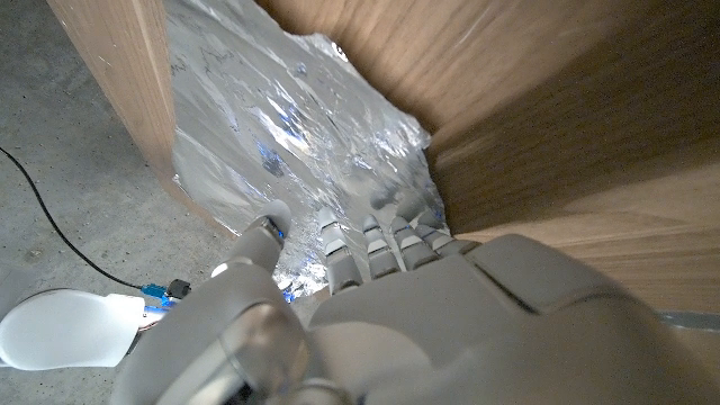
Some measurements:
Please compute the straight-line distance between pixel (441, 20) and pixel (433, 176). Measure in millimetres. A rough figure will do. As the crow flies, pixel (441, 20) to pixel (433, 176) is 70 mm.
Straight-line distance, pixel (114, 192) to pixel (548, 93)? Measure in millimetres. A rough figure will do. From pixel (114, 192) to pixel (548, 93) it is 922 mm.
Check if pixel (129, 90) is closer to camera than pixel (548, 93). no
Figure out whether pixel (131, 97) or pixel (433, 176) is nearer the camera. Between pixel (433, 176) and pixel (131, 97), the one closer to the camera is pixel (433, 176).
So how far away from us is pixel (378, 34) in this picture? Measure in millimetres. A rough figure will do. From the viewpoint of this photo, pixel (378, 34) is 98 mm away.
